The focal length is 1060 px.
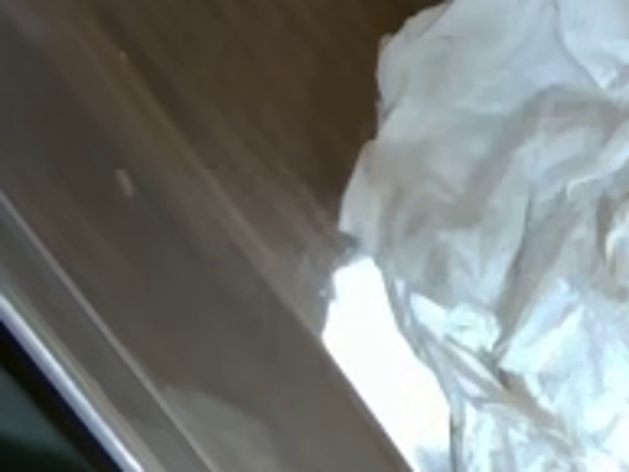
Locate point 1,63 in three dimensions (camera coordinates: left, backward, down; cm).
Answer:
(6.7, -26.4, -3.9)

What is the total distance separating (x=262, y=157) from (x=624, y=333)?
9.7cm

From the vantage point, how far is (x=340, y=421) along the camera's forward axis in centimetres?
27.2

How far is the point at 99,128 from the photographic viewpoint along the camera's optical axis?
0.868 ft

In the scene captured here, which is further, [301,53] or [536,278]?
[301,53]

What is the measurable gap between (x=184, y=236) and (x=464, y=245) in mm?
74

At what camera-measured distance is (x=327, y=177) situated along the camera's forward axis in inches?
10.33

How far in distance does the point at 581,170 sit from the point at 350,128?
2.56 inches

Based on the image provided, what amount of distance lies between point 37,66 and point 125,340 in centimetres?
6.6

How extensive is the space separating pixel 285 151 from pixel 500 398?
0.078 m

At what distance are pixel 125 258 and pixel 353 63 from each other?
70mm

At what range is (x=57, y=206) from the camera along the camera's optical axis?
0.268 meters

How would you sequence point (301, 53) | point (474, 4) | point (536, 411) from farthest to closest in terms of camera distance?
point (301, 53), point (536, 411), point (474, 4)

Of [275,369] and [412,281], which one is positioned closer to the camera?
[412,281]

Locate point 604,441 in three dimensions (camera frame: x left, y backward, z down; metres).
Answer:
(-0.062, -0.223, 0.045)

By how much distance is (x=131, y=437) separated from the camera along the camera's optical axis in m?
0.186

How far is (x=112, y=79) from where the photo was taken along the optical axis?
0.861 ft

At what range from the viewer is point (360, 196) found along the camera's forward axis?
0.773 ft

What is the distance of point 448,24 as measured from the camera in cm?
20.6

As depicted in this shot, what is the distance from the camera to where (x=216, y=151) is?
0.864 ft

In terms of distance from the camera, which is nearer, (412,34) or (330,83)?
(412,34)

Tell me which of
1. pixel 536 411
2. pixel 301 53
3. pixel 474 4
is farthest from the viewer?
pixel 301 53

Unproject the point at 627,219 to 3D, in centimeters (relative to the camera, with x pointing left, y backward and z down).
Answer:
(-6.4, -21.3, -0.3)
